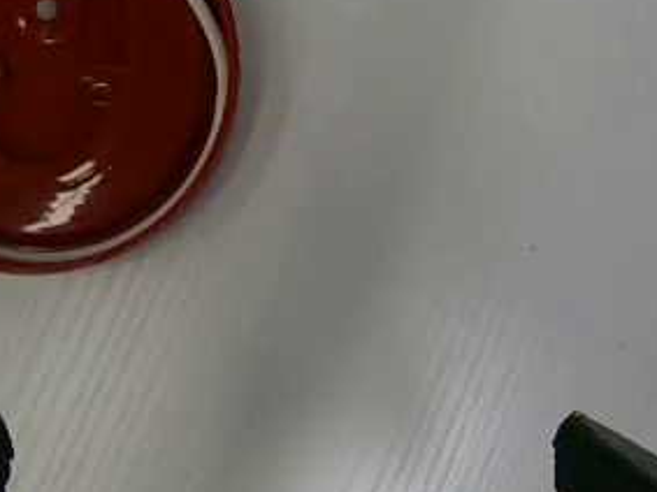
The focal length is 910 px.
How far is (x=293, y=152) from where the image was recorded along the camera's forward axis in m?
0.274

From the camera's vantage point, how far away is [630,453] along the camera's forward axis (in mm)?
124

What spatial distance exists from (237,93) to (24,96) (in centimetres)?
6.1

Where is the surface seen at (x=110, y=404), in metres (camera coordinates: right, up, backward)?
(-0.066, -0.048, -0.270)

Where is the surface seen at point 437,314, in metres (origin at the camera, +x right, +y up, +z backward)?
(0.033, -0.021, -0.275)

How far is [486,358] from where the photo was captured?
0.275 metres

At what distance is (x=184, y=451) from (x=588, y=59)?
169 mm

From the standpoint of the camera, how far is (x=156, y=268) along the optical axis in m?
0.272

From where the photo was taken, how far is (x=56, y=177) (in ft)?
0.851

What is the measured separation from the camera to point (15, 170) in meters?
0.259

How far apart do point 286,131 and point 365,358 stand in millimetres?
72

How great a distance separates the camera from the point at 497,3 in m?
0.278

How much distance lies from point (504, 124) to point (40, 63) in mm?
137

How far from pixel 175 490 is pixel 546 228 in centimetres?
13.7

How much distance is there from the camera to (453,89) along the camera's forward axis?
0.277 metres

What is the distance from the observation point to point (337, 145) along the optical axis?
0.902ft

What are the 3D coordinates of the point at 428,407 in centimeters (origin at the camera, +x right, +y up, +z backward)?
(3.0, -4.9, -27.4)
